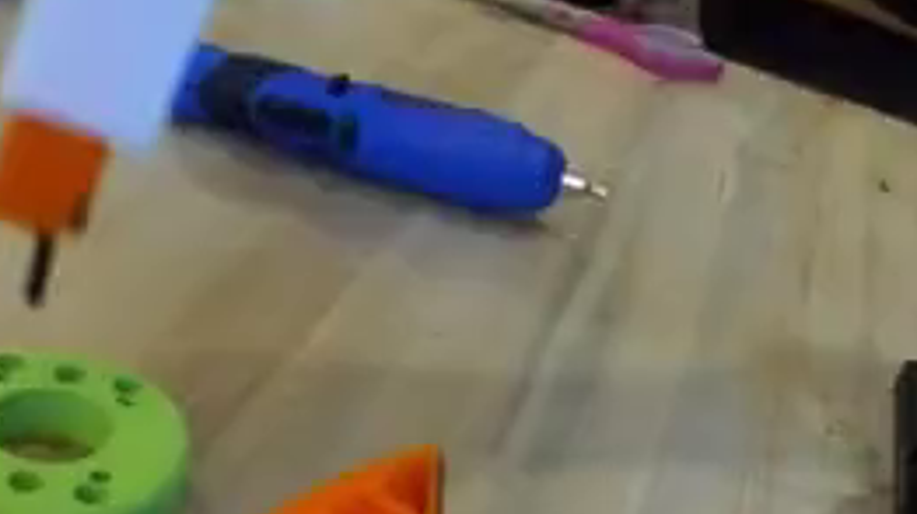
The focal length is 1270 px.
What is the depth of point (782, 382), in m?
0.573
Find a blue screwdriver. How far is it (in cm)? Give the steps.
Pixel: (407, 145)
Edges: (380, 184), (404, 97)
Apparent size = √((404 − 380)² + (184 − 97)²) = 90 px
Physical size ≈ 4.3 cm
Distance from the camera = focal length × physical size / apparent size = 1270 × 4.3 / 90 = 60.7 cm
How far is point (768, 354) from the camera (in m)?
0.591
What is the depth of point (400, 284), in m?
0.561
